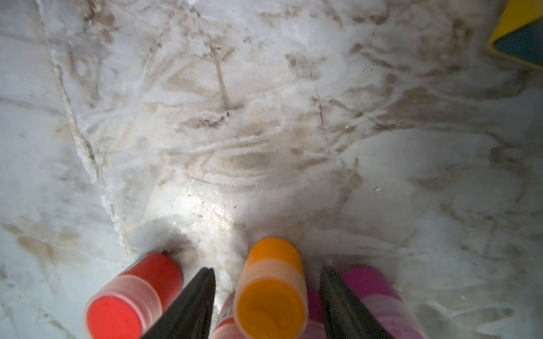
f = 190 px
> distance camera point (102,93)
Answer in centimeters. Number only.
11.4
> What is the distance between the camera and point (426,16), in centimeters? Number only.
9.4
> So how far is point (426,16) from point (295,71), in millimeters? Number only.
67
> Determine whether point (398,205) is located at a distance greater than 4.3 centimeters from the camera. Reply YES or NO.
YES
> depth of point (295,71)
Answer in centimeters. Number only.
10.2
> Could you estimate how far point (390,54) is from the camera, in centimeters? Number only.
9.7
